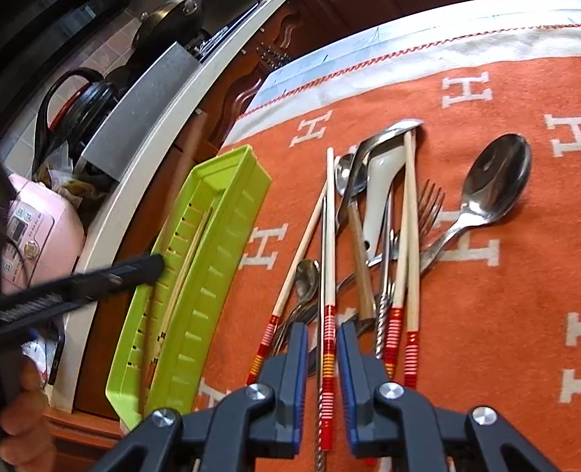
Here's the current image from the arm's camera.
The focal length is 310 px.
pixel (321,413) to pixel (372,437) depth separation	8 centimeters
excess range of pixel (399,79) relative to pixel (573,235)	17 centimeters
camera-to-pixel (514,171) distance	14 centimeters
pixel (313,192) z distance from camera	27 centimeters
pixel (128,236) distance from lens	44 centimeters
true distance pixel (399,79) to pixel (128,236)	44 centimeters
